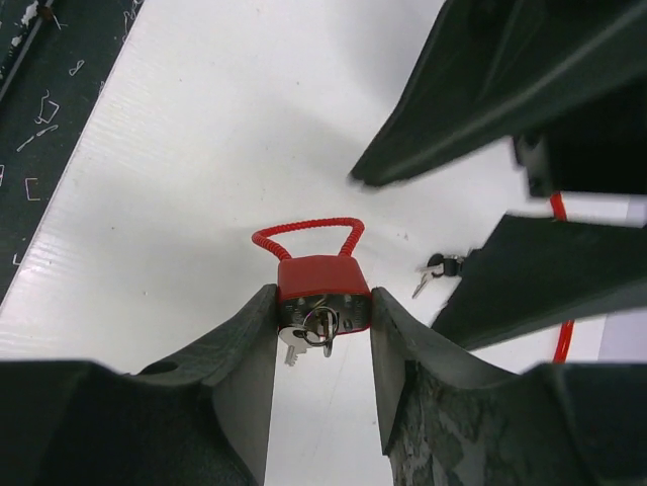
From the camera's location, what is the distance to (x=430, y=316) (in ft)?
1.292

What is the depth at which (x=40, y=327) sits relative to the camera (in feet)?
0.743

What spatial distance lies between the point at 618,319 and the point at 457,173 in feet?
1.284

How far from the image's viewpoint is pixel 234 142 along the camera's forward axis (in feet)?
0.933

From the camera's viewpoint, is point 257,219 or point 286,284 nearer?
point 286,284

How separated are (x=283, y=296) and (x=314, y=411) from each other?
0.729 feet

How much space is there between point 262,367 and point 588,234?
0.418 feet

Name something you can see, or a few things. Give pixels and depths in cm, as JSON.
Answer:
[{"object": "red lock", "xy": [321, 276], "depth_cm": 14.2}]

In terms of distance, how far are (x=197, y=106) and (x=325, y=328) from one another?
0.204 metres

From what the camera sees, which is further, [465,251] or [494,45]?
[465,251]

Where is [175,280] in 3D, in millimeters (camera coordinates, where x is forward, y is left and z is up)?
(265, 102, -22)

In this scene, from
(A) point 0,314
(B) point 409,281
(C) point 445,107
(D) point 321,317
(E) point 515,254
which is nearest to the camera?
(C) point 445,107

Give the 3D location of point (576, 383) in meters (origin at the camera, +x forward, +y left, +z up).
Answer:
(0.033, -0.021, -0.011)

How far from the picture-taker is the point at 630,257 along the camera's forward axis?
0.131m

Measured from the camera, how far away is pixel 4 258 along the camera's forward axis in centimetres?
22.9

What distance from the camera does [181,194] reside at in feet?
0.873

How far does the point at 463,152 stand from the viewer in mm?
96

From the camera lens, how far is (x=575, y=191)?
164 millimetres
